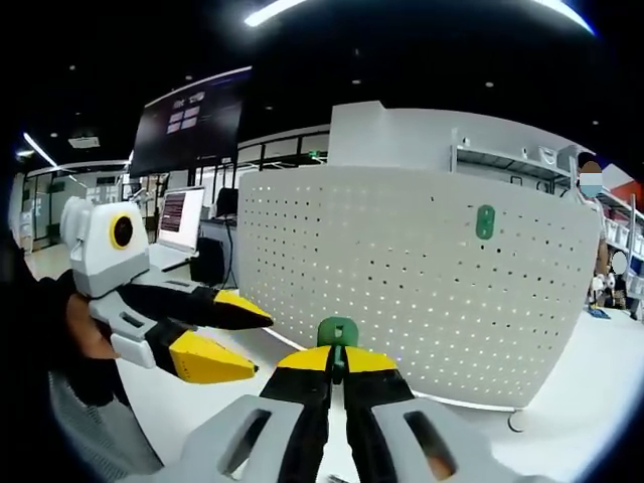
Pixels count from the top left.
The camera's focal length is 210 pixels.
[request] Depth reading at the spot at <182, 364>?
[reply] 7.2 centimetres
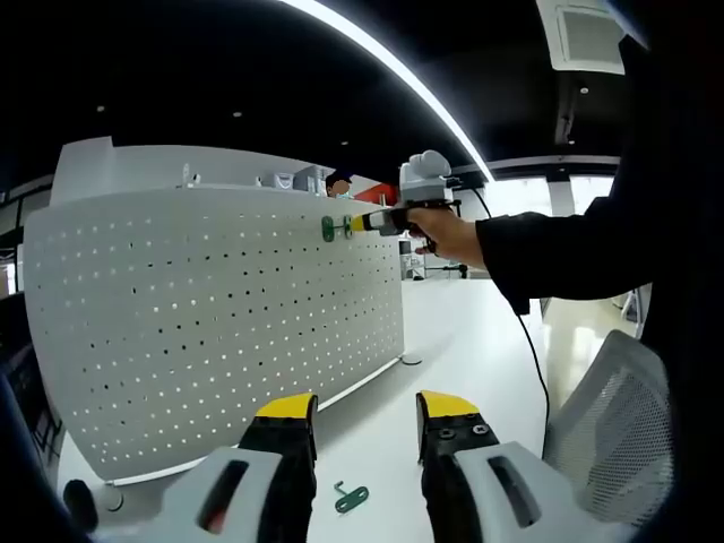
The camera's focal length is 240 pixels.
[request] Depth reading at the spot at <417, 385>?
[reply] 44.3 centimetres
